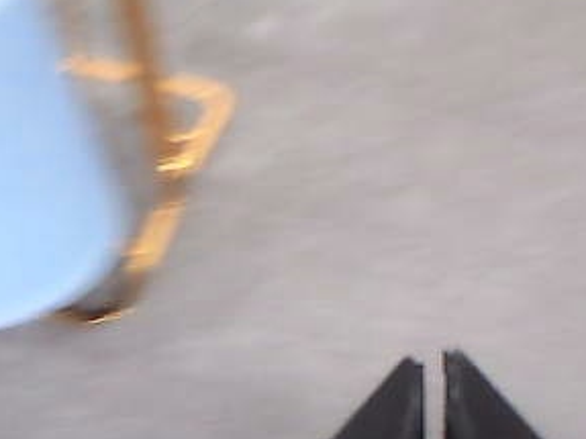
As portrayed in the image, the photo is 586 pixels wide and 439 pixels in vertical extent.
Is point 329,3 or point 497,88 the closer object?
point 497,88

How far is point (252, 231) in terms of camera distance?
0.388 meters

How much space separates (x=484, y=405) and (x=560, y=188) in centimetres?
30.7

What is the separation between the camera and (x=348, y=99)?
43.4 cm

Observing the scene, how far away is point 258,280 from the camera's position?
373 millimetres

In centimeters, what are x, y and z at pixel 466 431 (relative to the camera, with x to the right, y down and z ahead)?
(1.9, 2.3, 9.9)

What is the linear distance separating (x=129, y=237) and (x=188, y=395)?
0.250ft

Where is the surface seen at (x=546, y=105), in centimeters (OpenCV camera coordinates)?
(12.0, -5.4, 42.8)

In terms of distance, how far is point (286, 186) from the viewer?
40.2 centimetres

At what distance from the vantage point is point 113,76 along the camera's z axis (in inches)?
17.58

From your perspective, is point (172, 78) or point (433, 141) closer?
point (433, 141)

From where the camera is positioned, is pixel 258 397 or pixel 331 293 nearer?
pixel 258 397

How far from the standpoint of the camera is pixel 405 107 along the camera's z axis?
0.430 metres

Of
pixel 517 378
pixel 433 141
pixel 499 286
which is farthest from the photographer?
pixel 433 141

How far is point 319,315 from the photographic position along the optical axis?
36.2cm

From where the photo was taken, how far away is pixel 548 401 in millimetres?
334

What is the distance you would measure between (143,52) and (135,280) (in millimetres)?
94

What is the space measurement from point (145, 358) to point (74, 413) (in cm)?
3.0

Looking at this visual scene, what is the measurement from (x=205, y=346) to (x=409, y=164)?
12.1 centimetres

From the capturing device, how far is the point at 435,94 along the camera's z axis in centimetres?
43.5

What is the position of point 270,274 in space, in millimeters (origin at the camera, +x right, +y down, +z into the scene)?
(-9, 22, 374)

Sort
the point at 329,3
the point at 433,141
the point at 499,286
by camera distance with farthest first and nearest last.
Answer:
the point at 329,3 → the point at 433,141 → the point at 499,286

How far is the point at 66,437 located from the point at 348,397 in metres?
0.097
